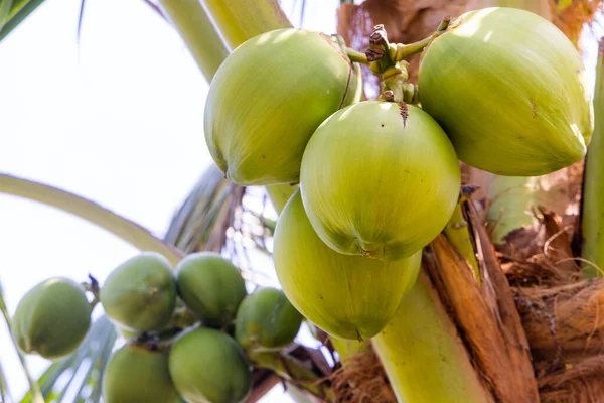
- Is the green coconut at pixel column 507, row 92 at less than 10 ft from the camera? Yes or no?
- Yes
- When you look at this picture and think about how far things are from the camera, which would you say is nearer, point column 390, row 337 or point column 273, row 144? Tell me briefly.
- Point column 273, row 144 sits closer.
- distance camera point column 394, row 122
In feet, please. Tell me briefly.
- Roughly 4.2 ft from the viewpoint.
